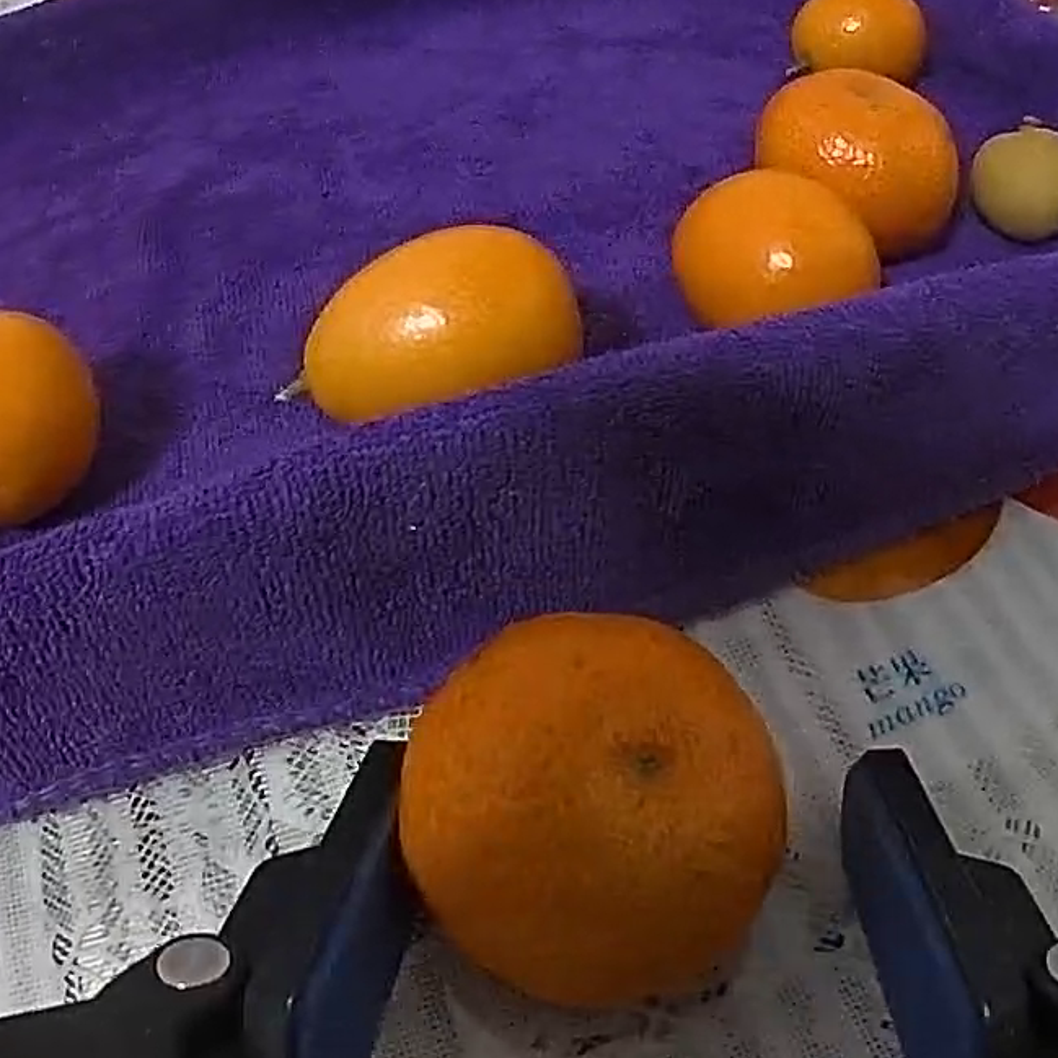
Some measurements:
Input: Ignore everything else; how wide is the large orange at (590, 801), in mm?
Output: approx. 41 mm
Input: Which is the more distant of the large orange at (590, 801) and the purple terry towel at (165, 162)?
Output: the purple terry towel
